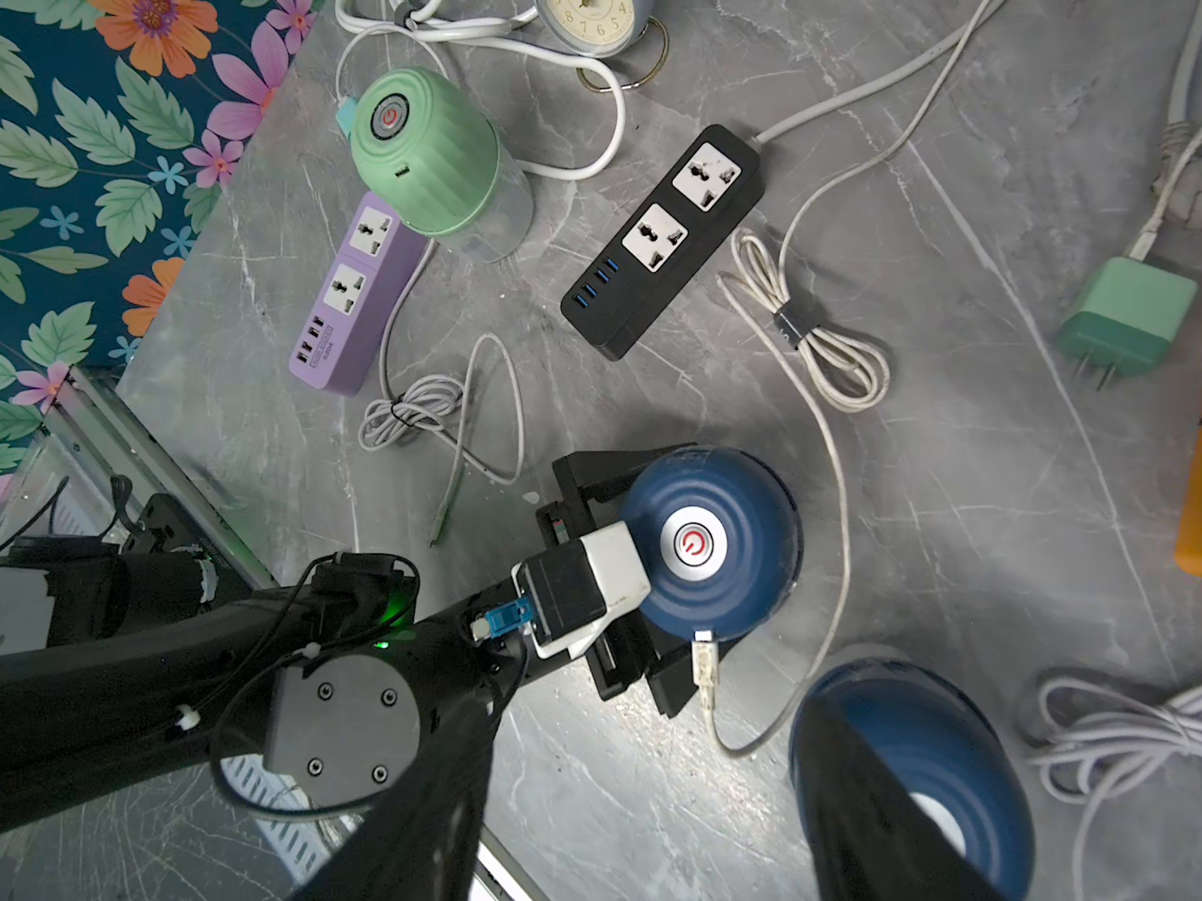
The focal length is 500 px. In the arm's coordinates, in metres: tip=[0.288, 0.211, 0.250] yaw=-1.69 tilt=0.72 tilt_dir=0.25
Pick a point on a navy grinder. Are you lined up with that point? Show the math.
Navy grinder: at (736, 594)
Going straight down, the gripper lands at: (745, 604)
Offset right in the picture ≈ 0.007 m
Offset up in the picture ≈ 0.014 m
Picture right, in the arm's axes = (cos(yaw), sin(yaw)) = (cos(-1.69), sin(-1.69)) = (-0.119, -0.993)
Picture up, in the arm's axes = (-sin(yaw), cos(yaw)) = (0.993, -0.119)
Move = offset right · picture right + offset up · picture up = 0.007 · (-0.119, -0.993) + 0.014 · (0.993, -0.119) = (0.013, -0.009) m
Target = tip + move = (0.288, 0.211) + (0.013, -0.009) = (0.301, 0.202) m
Distance to move = √(0.013² + (-0.009)²) = 0.016 m
Lined up (within 0.02 m)? 0.016 < 0.02, so yes
